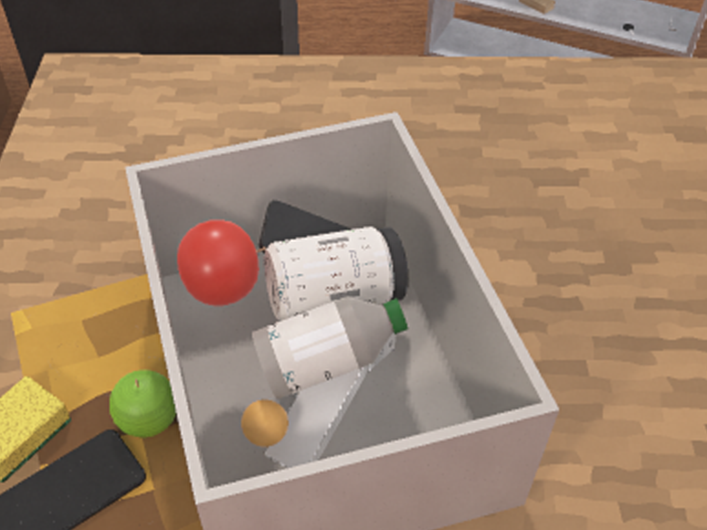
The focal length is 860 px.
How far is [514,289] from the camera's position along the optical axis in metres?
1.010

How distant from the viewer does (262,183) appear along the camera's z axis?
0.956m

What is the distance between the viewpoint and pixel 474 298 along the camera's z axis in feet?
2.665

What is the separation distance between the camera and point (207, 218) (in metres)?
0.968

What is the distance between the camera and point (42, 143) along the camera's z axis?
1180 mm

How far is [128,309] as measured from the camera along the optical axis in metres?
0.983

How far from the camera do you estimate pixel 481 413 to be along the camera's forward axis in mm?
863

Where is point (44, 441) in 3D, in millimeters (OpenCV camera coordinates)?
(-318, 181, 858)

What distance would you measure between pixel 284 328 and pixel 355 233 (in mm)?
128

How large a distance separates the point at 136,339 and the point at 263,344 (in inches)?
10.39

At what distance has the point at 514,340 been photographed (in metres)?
0.747

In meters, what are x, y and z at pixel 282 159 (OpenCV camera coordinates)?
(-0.078, -0.114, 0.940)

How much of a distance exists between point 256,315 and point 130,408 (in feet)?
0.664

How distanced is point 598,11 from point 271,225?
5.133 ft

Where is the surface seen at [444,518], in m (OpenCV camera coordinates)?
(0.085, 0.236, 0.796)

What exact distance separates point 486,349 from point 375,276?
124mm

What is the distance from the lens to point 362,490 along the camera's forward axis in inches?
27.73
